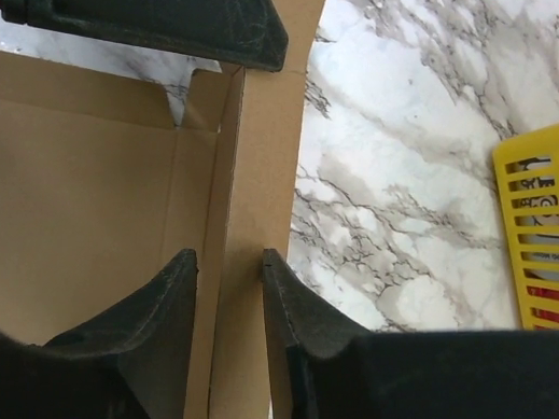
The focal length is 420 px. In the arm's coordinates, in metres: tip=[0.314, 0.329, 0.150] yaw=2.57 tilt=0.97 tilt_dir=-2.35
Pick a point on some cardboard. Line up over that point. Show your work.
Cardboard: at (52, 182)
Going straight down, the gripper lands at: (227, 259)
Gap right in the image ≈ -0.076 m
Gap up in the image ≈ 0.041 m
Image right, in the arm's axes = (cos(yaw), sin(yaw)) = (cos(2.57), sin(2.57)) = (-0.841, 0.541)
Image up, in the arm's axes = (-sin(yaw), cos(yaw)) = (-0.541, -0.841)
Move = gap right * image right + gap up * image up = -0.076 * (-0.841, 0.541) + 0.041 * (-0.541, -0.841) = (0.042, -0.076) m
Target = tip + move = (0.314, 0.329) + (0.042, -0.076) = (0.356, 0.253) m
Length of the move = sqrt(0.042^2 + (-0.076)^2) = 0.087 m
Lined up before moving (within 0.02 m)? 0.087 >= 0.02, so no
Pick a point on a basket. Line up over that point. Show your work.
Basket: at (540, 166)
Going straight down, the gripper lands at: (227, 259)
Gap right in the image ≈ 0.256 m
Gap up in the image ≈ 0.054 m
Image right, in the arm's axes = (cos(yaw), sin(yaw)) = (cos(2.57), sin(2.57)) = (-0.841, 0.541)
Image up, in the arm's axes = (-sin(yaw), cos(yaw)) = (-0.541, -0.841)
Move = gap right * image right + gap up * image up = 0.256 * (-0.841, 0.541) + 0.054 * (-0.541, -0.841) = (-0.245, 0.093) m
Target = tip + move = (0.314, 0.329) + (-0.245, 0.093) = (0.069, 0.422) m
Length of the move = sqrt((-0.245)^2 + 0.093^2) = 0.262 m
Lined up before moving (within 0.02 m)? 0.262 >= 0.02, so no
